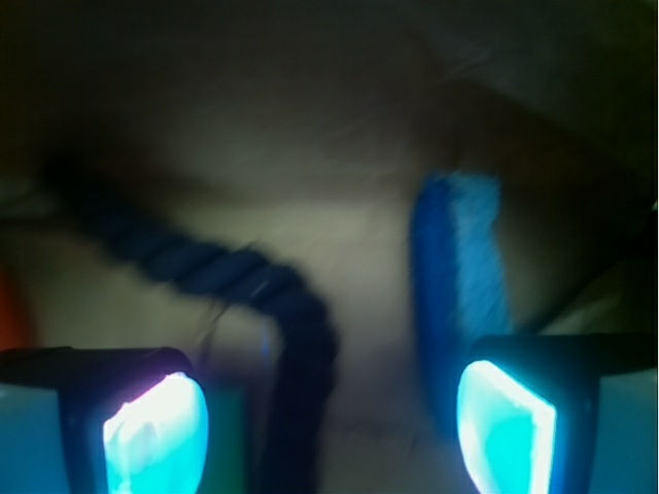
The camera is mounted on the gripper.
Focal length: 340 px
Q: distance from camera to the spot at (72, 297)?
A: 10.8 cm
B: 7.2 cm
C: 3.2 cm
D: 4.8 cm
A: A
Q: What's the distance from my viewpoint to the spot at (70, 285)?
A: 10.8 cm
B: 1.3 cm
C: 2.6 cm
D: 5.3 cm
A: A
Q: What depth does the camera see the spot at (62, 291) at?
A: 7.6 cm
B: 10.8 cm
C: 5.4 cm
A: B
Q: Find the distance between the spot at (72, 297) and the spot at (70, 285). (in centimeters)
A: 0.4 cm.
